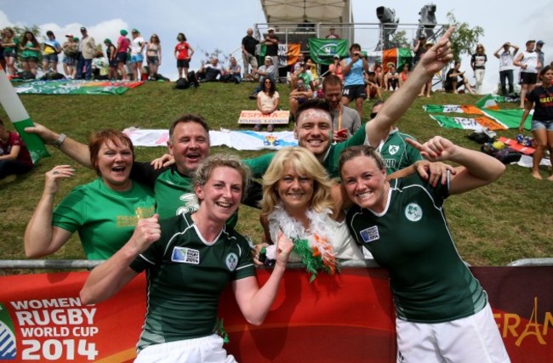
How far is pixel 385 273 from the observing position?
265cm

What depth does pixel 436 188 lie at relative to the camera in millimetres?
2428

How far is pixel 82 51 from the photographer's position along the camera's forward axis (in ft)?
53.1

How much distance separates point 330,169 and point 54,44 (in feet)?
59.8

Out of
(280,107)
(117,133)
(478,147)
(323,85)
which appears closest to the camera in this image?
(117,133)

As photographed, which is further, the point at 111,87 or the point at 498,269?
the point at 111,87

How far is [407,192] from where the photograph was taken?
243cm

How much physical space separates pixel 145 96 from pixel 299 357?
13133mm

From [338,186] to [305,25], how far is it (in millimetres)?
21339

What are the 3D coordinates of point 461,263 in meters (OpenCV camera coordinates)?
(1.27, 0.56, 2.46)

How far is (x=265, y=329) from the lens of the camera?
8.73 feet

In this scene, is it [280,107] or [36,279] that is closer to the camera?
[36,279]

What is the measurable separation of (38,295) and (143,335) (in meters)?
0.94

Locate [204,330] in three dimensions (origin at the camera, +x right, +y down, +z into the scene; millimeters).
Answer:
(-453, 939, 2262)

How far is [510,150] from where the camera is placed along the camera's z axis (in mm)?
9352

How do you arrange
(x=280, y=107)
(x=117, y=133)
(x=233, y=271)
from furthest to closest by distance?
(x=280, y=107), (x=117, y=133), (x=233, y=271)

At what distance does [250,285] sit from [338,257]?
675 millimetres

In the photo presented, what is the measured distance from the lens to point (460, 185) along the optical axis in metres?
2.40

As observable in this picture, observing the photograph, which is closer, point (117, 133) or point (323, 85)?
point (117, 133)

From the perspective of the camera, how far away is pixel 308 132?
3.02m

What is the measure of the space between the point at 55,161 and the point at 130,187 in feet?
25.0

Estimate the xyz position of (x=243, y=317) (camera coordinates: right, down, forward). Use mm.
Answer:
(-240, 998, 2631)

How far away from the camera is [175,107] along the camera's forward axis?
12.8 m
